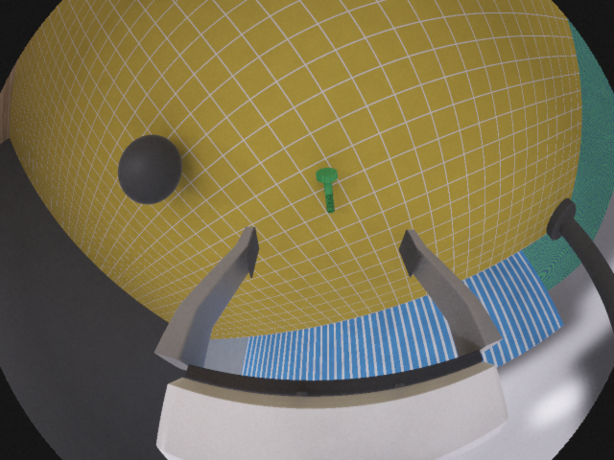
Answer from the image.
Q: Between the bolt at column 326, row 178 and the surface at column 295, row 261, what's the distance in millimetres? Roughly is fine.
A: 132
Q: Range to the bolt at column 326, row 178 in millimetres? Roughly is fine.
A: 173
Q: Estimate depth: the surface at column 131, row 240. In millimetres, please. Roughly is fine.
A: 267
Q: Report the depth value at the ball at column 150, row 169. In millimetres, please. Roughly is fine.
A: 130
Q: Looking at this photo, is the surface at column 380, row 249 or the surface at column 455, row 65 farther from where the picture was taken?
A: surface at column 380, row 249
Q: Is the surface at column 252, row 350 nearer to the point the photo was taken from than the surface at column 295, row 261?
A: no
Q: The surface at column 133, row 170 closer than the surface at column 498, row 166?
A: yes
